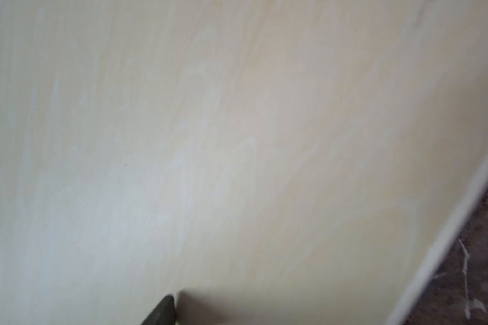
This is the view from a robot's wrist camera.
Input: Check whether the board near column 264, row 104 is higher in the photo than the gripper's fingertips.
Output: yes
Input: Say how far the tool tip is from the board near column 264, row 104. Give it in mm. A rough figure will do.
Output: 68
